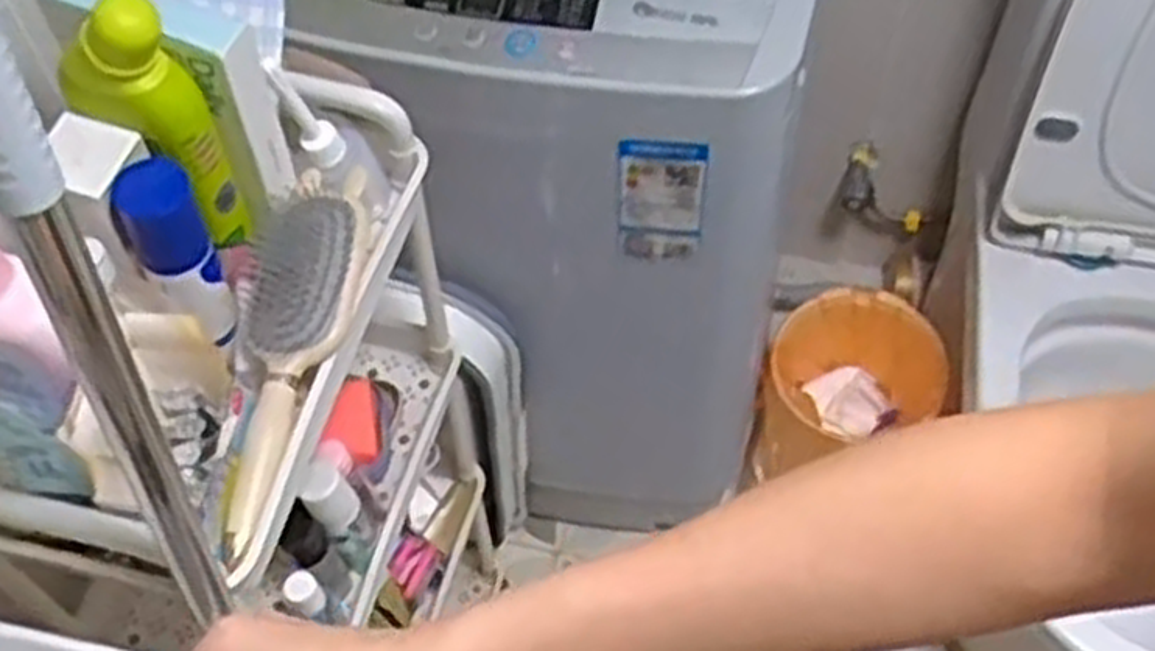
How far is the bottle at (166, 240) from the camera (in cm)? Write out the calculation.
Edges: (144, 159), (218, 347)
Physical span across the view ≈ 11.3 cm
Span in pixels = √((218 − 144)² + (347 − 159)²) = 202 px
Focal length ≈ 1190 px
Distance from the camera = focal length × physical span ÷ span in pixels = 1190 × 11.3 ÷ 202 = 66.6 cm
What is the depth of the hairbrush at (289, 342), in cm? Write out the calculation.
Edges: (321, 180), (228, 558)
Physical span across the view ≈ 22.7 cm
Span in pixels = √((321 − 228)² + (558 − 180)²) = 389 px
Distance from the camera = focal length × physical span ÷ span in pixels = 1190 × 22.7 ÷ 389 = 69.4 cm
